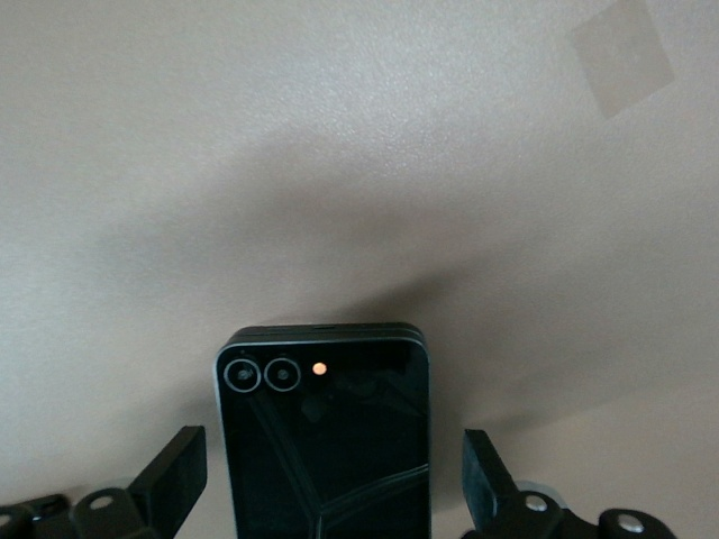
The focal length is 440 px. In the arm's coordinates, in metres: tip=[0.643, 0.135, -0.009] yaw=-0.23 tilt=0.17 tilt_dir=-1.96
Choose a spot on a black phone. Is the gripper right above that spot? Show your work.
Black phone: at (326, 438)
Going straight down, the gripper lands at: (335, 438)
Offset right in the image ≈ -0.002 m
Offset up in the image ≈ 0.011 m
Image right, in the arm's axes = (cos(yaw), sin(yaw)) = (cos(-0.23), sin(-0.23)) = (0.974, -0.228)
Image up, in the arm's axes = (-sin(yaw), cos(yaw)) = (0.228, 0.974)
Move = offset right × image right + offset up × image up = -0.002 × (0.974, -0.228) + 0.011 × (0.228, 0.974) = (0.001, 0.011) m
Target = tip + move = (0.643, 0.135) + (0.001, 0.011) = (0.644, 0.146) m
Length of the move = √(0.001² + 0.011²) = 0.011 m
Lined up (within 0.02 m)? 0.011 < 0.02, so yes
